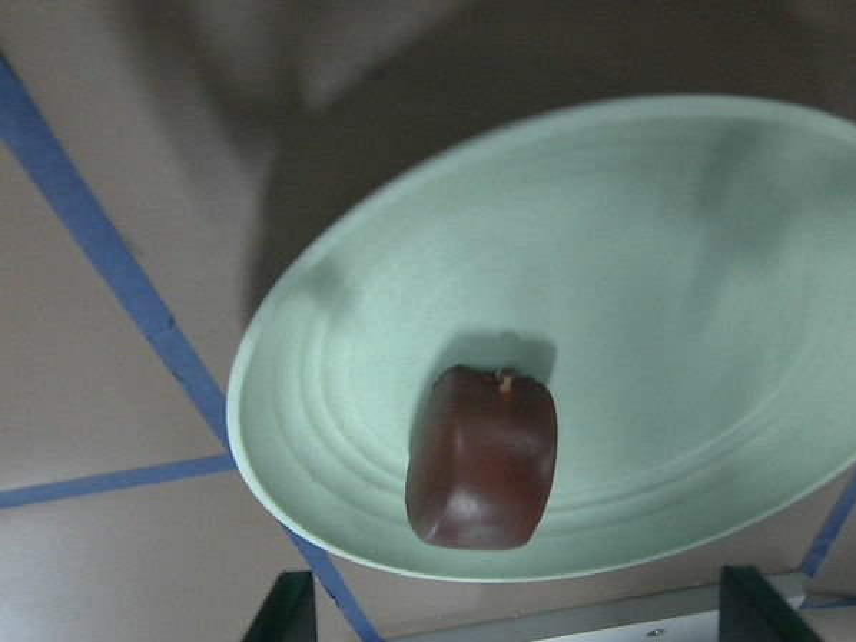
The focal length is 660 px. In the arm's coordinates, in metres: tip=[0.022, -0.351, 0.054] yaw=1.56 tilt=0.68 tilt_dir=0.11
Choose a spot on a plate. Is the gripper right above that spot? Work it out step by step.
Plate: pixel (692, 261)
Spot straight below the gripper: (497, 489)
Error right in the image ~ 0.057 m
Error up in the image ~ 0.044 m
Image right, in the arm's axes = (cos(yaw), sin(yaw)) = (cos(1.56), sin(1.56)) = (0.011, 1.000)
Image up, in the arm's axes = (-sin(yaw), cos(yaw)) = (-1.000, 0.011)
Move = error right * image right + error up * image up = 0.057 * (0.011, 1.000) + 0.044 * (-1.000, 0.011) = (-0.043, 0.057) m
New position = tip + move = (0.022, -0.351) + (-0.043, 0.057) = (-0.021, -0.294) m
Distance to move = sqrt((-0.043)**2 + 0.057**2) = 0.071 m
Lined up (within 0.02 m)? 0.071 >= 0.02, so no
